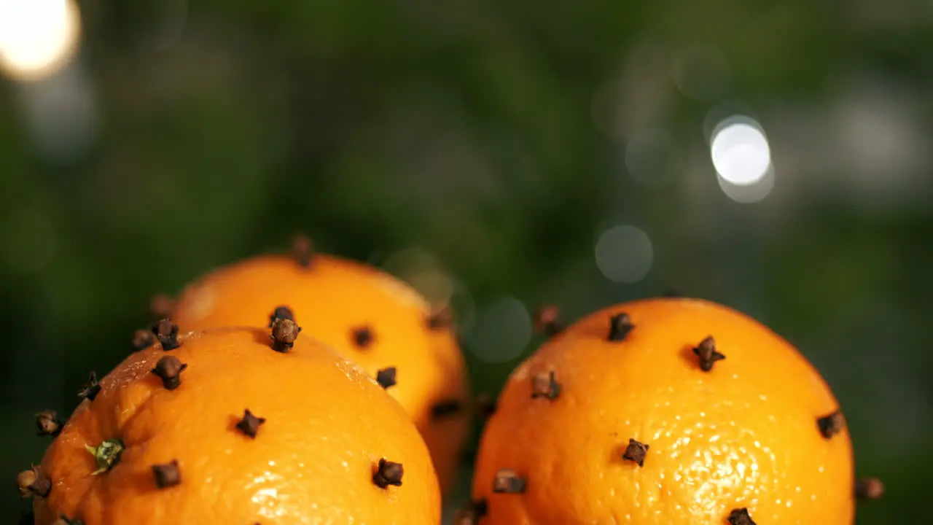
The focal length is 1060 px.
measured depth of the orange @ column 235, row 439	7.8 in
3D distance between the orange @ column 235, row 439 and point column 641, row 445	3.2 in
depth to point column 576, row 407	8.8 in
lens-to-point column 721, row 407 distance	8.7 in
